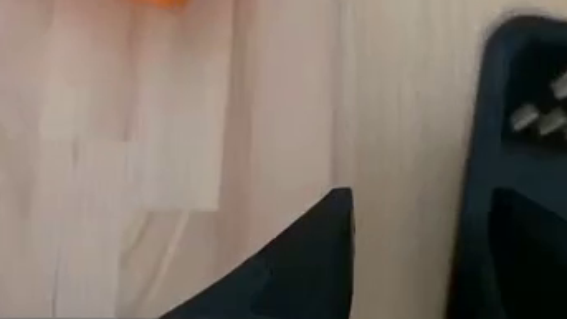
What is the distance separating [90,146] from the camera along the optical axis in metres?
0.30

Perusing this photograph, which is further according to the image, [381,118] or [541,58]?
[381,118]

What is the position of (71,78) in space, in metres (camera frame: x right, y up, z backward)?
(-0.108, 0.043, -0.301)

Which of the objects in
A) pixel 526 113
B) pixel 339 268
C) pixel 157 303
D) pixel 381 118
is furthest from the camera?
pixel 157 303

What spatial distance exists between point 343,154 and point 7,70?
0.751 feet

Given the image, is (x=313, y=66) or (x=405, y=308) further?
(x=313, y=66)

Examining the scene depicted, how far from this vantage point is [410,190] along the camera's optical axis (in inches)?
5.47

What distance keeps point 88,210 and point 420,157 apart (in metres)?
0.21

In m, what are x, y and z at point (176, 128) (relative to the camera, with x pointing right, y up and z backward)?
(-0.054, 0.017, -0.296)

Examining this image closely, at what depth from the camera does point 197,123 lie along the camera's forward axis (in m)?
0.30

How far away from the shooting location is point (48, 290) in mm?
295

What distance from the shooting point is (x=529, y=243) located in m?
0.08

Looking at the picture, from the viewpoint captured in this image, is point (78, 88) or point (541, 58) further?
point (78, 88)

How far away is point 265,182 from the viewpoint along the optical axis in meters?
0.29

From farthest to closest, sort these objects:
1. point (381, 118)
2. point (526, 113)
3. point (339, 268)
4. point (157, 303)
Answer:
point (157, 303)
point (381, 118)
point (526, 113)
point (339, 268)

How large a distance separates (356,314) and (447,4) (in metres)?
0.09

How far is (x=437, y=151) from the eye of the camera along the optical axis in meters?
0.14

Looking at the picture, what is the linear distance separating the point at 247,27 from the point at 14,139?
0.427 ft

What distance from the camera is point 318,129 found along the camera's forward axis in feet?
0.96

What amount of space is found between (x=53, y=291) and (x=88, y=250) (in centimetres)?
2.5

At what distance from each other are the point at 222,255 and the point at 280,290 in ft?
0.74

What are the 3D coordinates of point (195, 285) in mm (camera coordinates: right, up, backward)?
(-42, -63, -291)

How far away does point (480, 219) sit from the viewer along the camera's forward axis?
0.10 metres
